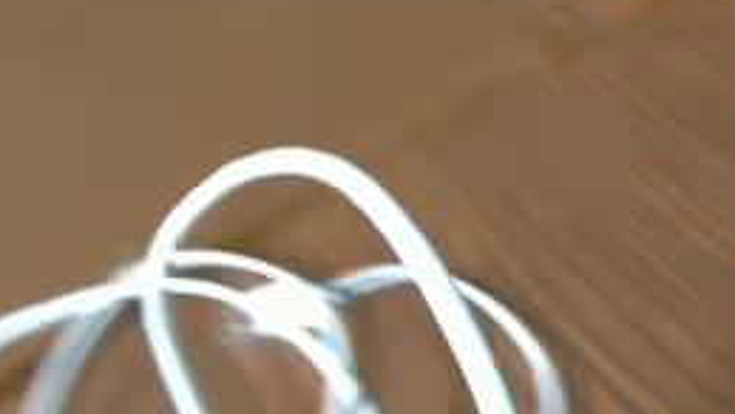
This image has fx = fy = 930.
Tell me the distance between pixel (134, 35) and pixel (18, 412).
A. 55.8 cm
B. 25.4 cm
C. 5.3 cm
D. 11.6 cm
D. 11.6 cm

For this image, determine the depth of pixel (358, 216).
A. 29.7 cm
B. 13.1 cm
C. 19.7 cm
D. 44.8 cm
A. 29.7 cm

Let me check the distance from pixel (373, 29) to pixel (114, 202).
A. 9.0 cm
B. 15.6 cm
A. 9.0 cm

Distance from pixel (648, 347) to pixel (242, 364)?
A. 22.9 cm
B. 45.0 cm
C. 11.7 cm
C. 11.7 cm

